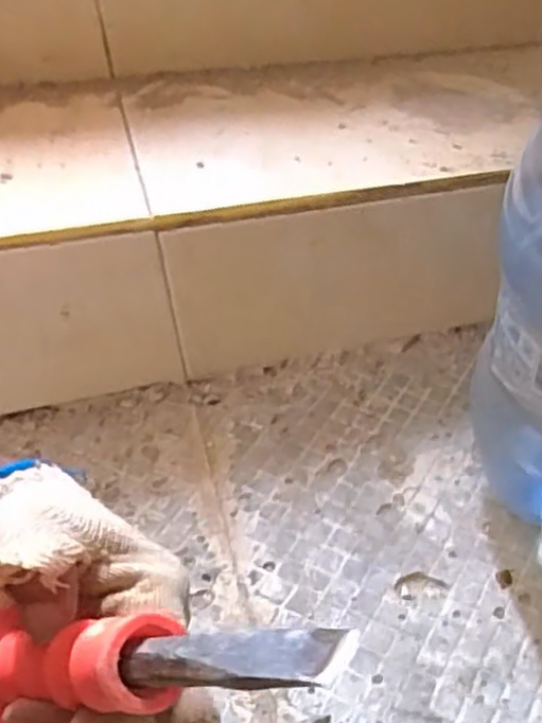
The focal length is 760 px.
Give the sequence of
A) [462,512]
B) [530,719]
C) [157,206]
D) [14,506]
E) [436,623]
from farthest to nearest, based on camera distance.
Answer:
[157,206], [462,512], [436,623], [530,719], [14,506]

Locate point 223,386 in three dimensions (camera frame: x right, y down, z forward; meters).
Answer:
(-0.044, 0.029, 0.791)

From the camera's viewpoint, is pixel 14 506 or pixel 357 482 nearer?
pixel 14 506

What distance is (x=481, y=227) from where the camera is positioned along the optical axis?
0.750m

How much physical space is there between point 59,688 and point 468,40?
0.923 m

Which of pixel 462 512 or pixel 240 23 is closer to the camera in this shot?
pixel 462 512

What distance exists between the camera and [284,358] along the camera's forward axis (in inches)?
31.38

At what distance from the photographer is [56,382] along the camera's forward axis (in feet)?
2.456

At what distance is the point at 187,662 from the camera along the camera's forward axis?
23.3 cm

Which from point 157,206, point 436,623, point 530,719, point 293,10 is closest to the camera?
point 530,719

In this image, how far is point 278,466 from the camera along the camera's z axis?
2.276 feet

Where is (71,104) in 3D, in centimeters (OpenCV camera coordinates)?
(-18.9, -24.7, 84.5)

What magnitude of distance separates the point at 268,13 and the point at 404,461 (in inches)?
22.13

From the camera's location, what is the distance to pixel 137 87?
2.850 feet

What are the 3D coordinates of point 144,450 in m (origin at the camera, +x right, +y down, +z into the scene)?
(-0.112, 0.085, 0.719)

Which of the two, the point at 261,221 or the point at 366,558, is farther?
the point at 261,221

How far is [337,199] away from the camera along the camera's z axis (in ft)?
2.309

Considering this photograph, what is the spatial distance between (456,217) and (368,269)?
0.320 feet

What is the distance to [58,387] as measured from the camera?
2.466 feet

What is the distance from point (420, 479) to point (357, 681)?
20.8cm

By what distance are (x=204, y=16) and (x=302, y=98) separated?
175mm

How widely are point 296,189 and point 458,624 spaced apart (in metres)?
0.409

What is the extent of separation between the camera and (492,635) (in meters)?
0.547
